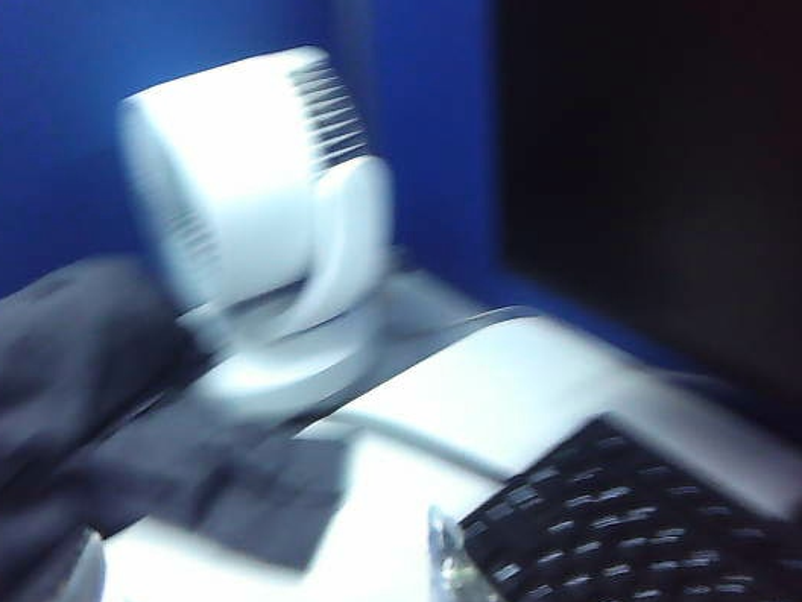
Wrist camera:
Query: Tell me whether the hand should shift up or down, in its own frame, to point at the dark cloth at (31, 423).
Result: down
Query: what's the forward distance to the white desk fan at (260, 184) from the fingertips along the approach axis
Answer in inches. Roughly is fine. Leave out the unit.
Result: 16
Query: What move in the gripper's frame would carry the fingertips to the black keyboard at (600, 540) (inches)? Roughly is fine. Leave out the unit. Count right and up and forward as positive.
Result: (6, -10, 8)
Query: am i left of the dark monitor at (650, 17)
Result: Yep.
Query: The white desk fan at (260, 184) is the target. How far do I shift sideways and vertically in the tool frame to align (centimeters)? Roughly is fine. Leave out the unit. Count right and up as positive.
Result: (-5, -14)
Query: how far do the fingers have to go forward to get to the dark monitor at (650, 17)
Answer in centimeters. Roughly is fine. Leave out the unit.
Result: 25
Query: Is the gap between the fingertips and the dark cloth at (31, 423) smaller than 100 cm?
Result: Yep.
